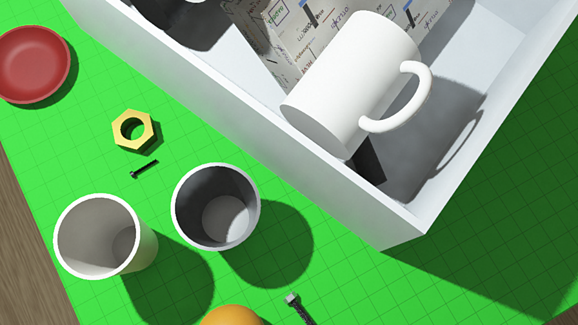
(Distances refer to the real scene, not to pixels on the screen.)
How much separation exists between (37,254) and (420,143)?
1.047 metres

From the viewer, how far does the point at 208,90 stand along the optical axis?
424 millimetres

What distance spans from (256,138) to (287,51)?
0.079m

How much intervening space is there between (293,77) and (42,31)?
29.0 cm

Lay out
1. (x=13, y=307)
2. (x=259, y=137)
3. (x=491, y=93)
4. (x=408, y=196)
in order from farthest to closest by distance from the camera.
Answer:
(x=13, y=307) → (x=408, y=196) → (x=491, y=93) → (x=259, y=137)

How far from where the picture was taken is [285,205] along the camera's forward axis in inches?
20.99

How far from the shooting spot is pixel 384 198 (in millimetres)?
364

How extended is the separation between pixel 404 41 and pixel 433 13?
149 mm

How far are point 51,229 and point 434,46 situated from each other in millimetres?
445

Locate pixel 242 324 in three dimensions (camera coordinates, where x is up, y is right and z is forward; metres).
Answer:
(-0.140, -0.040, 0.452)

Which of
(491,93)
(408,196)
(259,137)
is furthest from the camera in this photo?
(408,196)

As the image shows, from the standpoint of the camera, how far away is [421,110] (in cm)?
55.7

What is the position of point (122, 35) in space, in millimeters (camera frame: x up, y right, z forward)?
(112, -147, 462)

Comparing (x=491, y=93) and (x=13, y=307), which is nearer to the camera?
(x=491, y=93)

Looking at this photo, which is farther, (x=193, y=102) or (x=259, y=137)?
(x=193, y=102)

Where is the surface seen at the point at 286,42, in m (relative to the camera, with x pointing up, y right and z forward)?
(0.096, -0.002, 0.421)

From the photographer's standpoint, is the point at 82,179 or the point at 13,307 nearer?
the point at 82,179

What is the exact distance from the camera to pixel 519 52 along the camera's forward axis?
0.520 metres

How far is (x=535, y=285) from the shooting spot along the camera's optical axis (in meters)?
0.519

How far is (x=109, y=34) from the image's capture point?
0.498 m

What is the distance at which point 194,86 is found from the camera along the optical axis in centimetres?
44.5

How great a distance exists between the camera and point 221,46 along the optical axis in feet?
1.870

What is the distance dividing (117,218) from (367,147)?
0.248 meters
